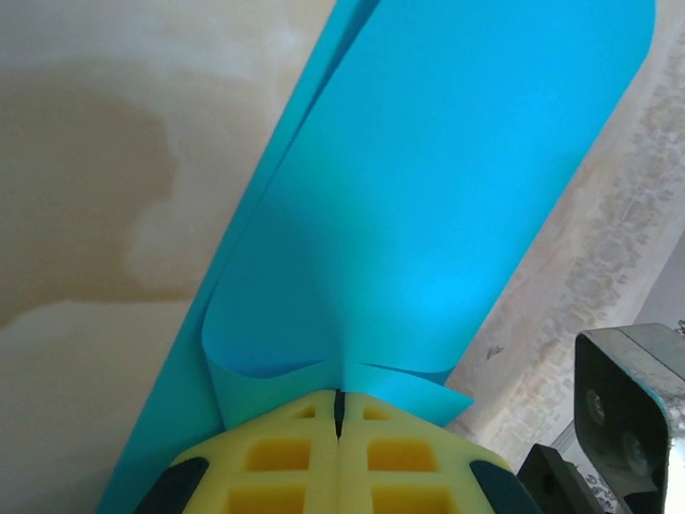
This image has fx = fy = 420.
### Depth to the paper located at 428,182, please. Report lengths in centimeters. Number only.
8.5

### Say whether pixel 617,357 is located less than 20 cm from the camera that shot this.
yep

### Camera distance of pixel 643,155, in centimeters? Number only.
19.7

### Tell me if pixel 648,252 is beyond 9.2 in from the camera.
yep

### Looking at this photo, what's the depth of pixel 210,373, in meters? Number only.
0.066

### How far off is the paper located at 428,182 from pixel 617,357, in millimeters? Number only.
72

